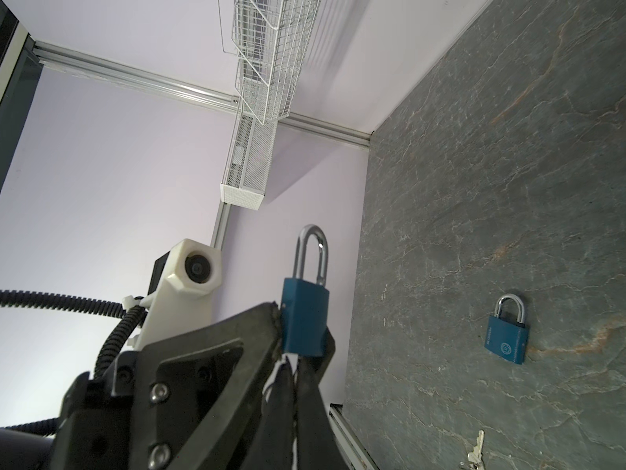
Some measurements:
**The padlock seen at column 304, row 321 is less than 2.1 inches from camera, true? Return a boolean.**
false

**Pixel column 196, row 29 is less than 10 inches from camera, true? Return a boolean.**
false

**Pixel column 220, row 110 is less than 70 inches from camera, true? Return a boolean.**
true

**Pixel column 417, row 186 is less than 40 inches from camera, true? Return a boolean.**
true

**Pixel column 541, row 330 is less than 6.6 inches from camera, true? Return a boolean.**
false

